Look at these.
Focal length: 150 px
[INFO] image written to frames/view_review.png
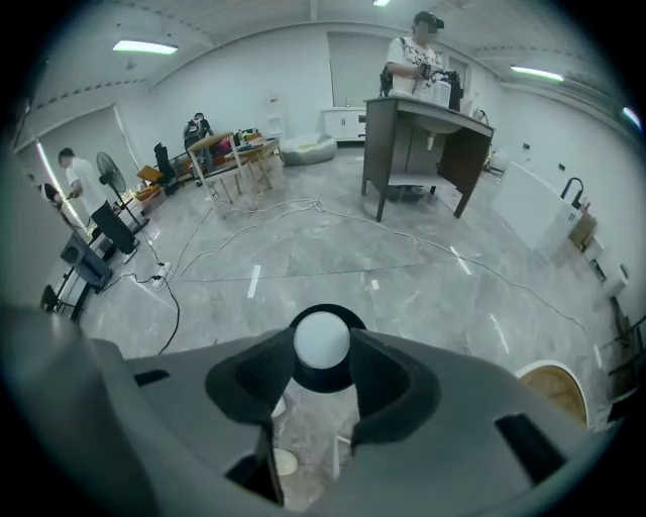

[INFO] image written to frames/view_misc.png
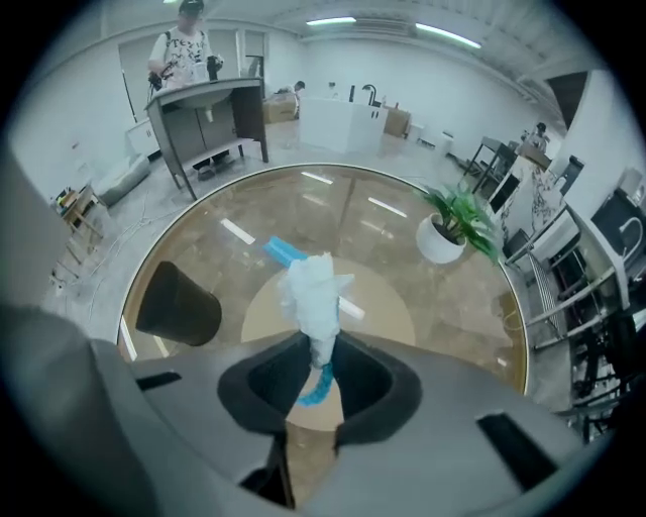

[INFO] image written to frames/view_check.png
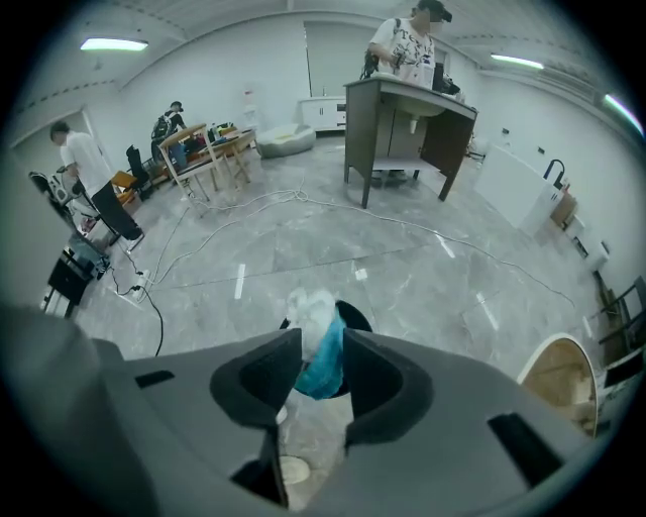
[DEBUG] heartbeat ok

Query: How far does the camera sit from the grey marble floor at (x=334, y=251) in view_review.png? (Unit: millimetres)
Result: 851
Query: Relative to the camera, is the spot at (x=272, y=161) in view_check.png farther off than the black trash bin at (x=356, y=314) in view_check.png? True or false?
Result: True.
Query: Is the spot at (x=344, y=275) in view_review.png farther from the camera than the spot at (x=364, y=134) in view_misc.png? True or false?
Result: False.
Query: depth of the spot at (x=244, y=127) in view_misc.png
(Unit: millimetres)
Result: 1061
